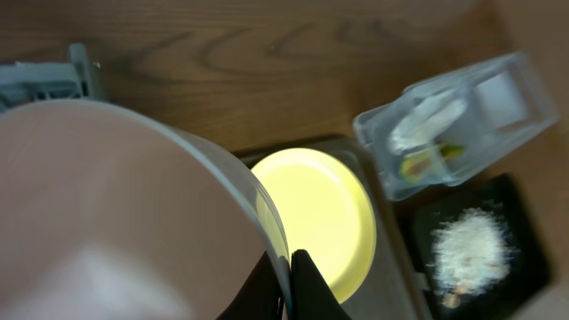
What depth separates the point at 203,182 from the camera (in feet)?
0.403

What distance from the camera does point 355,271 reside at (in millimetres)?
352

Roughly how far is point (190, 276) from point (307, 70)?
360 mm

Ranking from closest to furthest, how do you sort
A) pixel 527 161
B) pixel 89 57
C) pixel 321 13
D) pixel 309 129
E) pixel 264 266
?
pixel 264 266 → pixel 89 57 → pixel 309 129 → pixel 321 13 → pixel 527 161

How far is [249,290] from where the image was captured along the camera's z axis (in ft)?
0.215

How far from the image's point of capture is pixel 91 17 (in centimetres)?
32.5

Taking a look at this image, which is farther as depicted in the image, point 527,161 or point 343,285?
point 527,161

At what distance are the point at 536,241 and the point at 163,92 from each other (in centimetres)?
62.0

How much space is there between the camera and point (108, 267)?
12.2 centimetres

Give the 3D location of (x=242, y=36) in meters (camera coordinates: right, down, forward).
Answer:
(-0.062, -0.171, 0.399)

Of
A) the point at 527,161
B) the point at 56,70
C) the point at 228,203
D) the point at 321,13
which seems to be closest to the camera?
the point at 228,203

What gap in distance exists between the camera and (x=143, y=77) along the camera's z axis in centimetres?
33.0

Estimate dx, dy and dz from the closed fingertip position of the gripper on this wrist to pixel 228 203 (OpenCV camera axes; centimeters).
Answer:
(-2.4, -1.5, 2.9)

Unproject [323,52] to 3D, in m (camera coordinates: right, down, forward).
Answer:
(0.057, -0.168, 0.452)

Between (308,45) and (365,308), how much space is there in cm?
37.6

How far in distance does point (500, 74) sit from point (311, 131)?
1.261 feet

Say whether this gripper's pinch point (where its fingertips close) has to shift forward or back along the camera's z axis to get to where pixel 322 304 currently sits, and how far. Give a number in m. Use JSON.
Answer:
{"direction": "back", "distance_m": 0.035}

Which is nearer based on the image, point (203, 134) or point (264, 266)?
point (264, 266)

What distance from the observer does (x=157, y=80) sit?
0.336 meters

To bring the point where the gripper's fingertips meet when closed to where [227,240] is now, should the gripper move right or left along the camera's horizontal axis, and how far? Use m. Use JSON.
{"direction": "left", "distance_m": 0.025}

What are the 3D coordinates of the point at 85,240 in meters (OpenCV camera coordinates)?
(-0.083, 0.033, 0.118)

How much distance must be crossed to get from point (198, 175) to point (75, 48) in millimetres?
176

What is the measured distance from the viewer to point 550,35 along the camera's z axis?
66.3 centimetres

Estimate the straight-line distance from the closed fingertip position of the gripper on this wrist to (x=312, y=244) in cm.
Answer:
26.5

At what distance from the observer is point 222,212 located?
12.5 cm

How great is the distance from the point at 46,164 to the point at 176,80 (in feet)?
0.871

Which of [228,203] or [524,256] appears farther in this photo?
[524,256]
